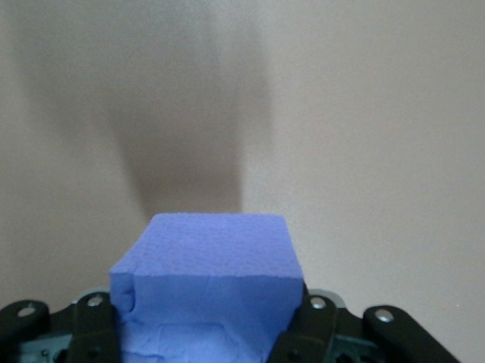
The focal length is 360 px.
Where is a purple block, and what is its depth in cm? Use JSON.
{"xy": [208, 285], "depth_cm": 10.7}
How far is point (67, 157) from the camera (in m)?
0.22
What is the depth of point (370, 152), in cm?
23.5
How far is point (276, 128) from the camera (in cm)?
22.7
